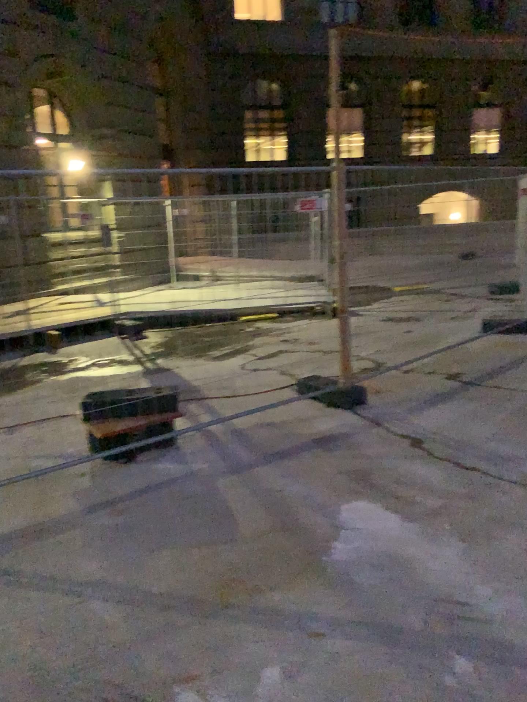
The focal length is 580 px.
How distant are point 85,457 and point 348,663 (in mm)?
2535

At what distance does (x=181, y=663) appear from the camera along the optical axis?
2152 mm

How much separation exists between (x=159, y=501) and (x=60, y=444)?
1.26 metres

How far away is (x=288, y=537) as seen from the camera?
298 centimetres

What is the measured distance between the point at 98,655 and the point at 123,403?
2.19m

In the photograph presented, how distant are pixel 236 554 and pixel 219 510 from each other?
464mm

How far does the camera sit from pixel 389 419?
14.9 feet

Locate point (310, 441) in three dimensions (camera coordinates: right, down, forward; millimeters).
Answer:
(345, 709, 4203)

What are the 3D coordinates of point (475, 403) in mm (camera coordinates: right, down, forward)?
(1741, 490, 4773)

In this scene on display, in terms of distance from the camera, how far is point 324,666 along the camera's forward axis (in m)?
2.10

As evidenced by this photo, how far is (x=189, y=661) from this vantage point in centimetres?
217

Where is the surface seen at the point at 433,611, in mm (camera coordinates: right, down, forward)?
(691, 1083, 2350)

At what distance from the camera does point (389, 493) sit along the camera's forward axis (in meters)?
3.37

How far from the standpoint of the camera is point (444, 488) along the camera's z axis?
3389 mm

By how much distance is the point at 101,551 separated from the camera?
294 centimetres

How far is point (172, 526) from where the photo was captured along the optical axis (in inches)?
124

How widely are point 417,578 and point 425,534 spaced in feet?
1.24
